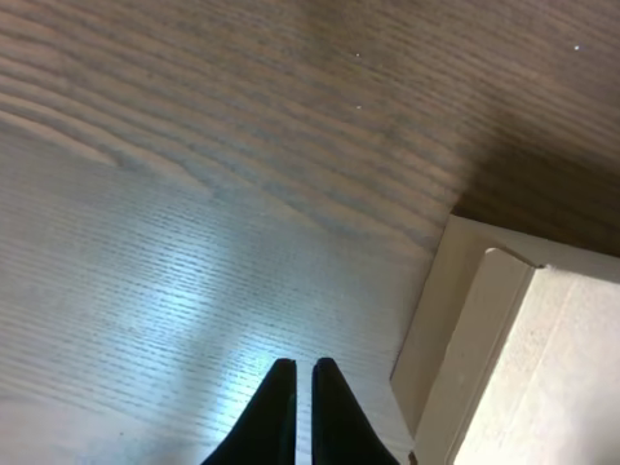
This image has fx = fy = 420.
<question>At what distance from the camera does point [76, 38] appear?
A. 6.5 inches
B. 9.4 inches</question>
<answer>B</answer>
<question>Estimate, in the real 3D scene, the distance from point [119, 159] to point [500, 106].
A. 4.9 inches
B. 9.5 inches
C. 2.5 inches</question>
<answer>B</answer>
<question>I need to know: is point [62, 185] over 8 inches from the camera?
A. No
B. Yes</question>
<answer>B</answer>
<question>Is the separation between point [500, 106] and the camera under 20 inches?
A. Yes
B. No</question>
<answer>A</answer>
